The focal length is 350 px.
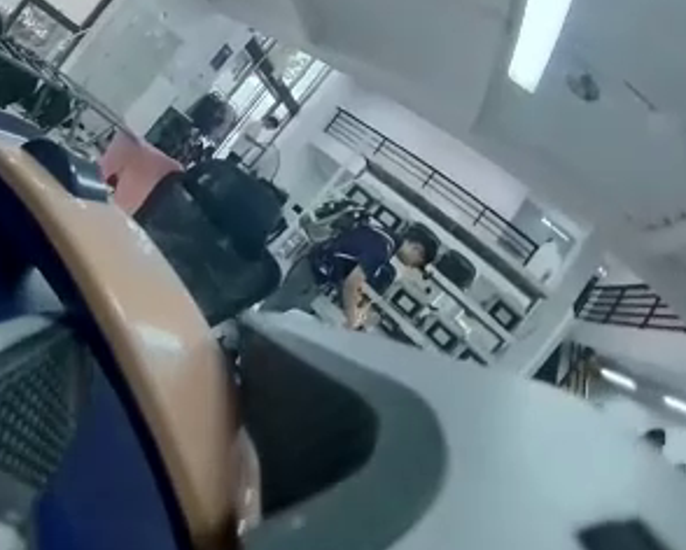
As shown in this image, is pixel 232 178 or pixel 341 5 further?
pixel 341 5

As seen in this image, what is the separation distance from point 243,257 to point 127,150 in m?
1.62

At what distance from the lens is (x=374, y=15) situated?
259.8 cm

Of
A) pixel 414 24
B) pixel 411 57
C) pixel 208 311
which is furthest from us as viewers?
pixel 411 57

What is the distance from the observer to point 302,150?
757.1cm

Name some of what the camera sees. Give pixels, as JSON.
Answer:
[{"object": "tan band", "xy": [122, 299]}]

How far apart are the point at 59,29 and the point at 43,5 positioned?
14.91 inches

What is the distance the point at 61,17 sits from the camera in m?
2.38

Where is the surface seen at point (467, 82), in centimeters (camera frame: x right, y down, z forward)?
(114.6, -146.3, 284.4)

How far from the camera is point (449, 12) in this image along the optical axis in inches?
84.08

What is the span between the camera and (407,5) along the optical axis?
2282 mm

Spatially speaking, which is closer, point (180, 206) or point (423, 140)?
point (180, 206)

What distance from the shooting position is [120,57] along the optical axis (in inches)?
124.82

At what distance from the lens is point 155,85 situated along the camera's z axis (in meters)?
3.89

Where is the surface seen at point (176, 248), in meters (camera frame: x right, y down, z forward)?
(-0.479, -0.059, 0.985)

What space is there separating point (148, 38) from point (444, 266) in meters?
4.20

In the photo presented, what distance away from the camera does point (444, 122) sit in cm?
333.6

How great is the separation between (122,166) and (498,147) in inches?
127.18
